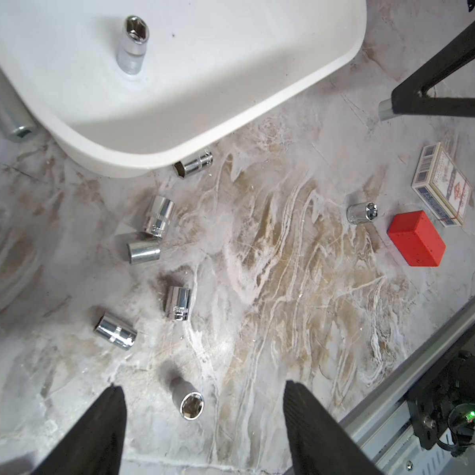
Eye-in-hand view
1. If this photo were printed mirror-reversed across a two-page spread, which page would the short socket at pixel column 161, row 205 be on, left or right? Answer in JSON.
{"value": "right"}
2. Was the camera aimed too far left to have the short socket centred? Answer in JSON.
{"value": "no"}
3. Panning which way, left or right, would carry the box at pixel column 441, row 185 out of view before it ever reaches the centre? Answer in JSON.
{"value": "left"}
